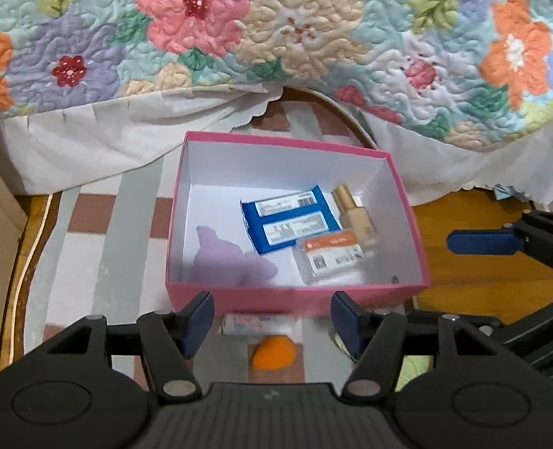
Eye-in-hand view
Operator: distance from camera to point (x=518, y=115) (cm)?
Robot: Estimated at 32.6 cm.
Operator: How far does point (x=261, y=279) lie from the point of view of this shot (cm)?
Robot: Maybe 39.7 cm.
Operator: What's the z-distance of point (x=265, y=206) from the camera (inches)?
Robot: About 17.3 in from the camera.
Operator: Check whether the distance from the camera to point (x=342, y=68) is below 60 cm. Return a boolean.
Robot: true
